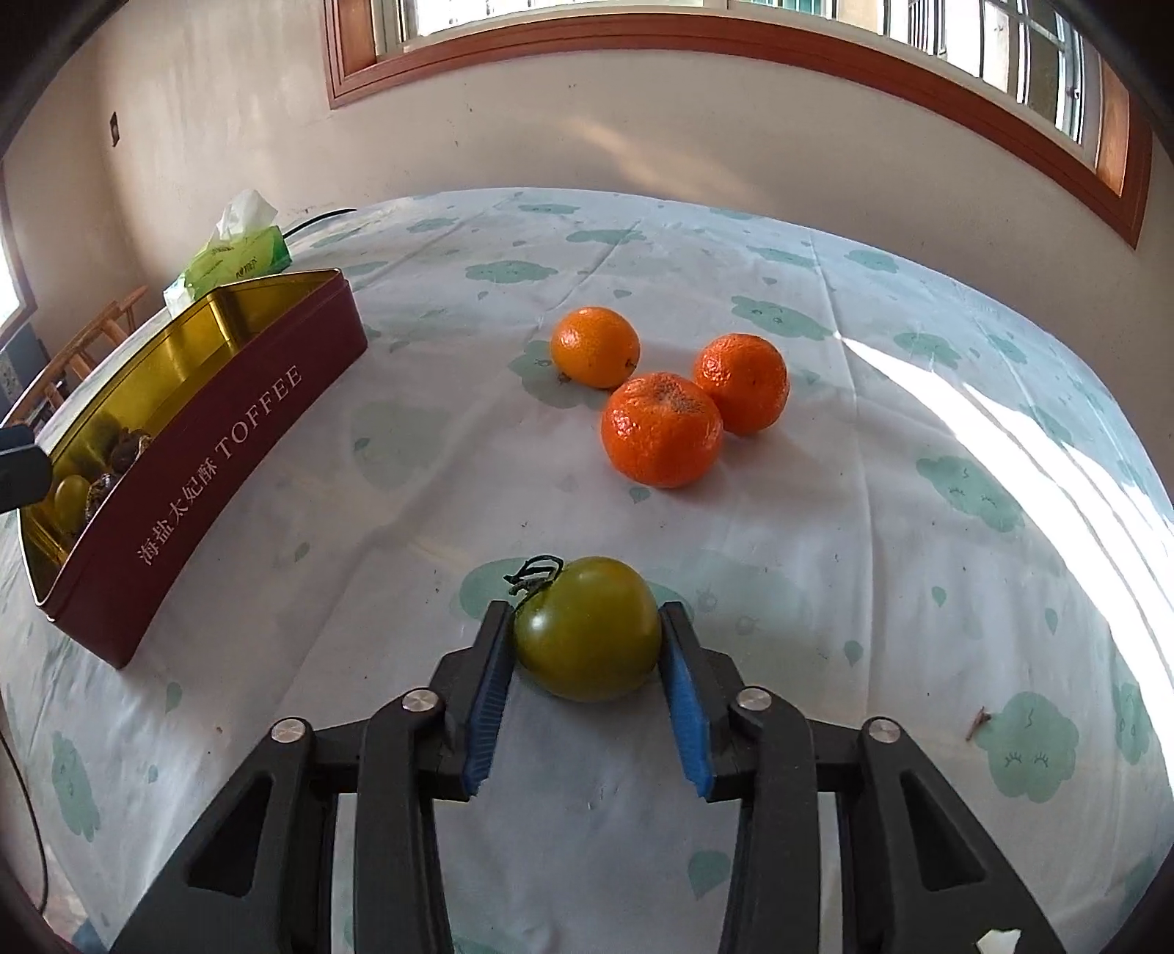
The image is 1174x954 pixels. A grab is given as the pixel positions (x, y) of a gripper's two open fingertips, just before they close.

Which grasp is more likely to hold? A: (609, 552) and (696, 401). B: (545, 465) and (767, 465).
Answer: B

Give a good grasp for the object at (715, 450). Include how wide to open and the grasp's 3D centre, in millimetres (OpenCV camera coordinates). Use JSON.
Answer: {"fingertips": [[600, 398], [737, 514]], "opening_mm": 73, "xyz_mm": [29, -18, 161]}

